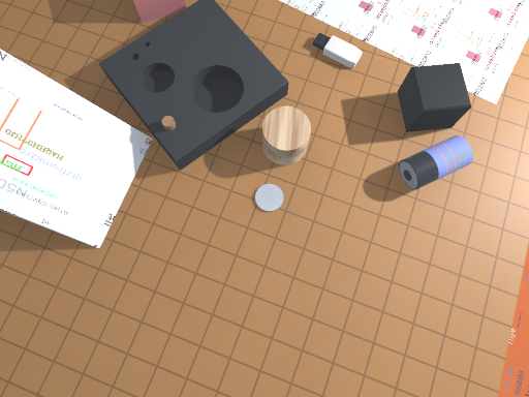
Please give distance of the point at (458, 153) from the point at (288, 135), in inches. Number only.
5
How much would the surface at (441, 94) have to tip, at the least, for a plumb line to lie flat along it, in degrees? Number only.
90
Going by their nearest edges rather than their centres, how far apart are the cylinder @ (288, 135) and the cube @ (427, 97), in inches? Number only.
3
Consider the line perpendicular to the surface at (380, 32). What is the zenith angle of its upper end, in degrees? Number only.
0
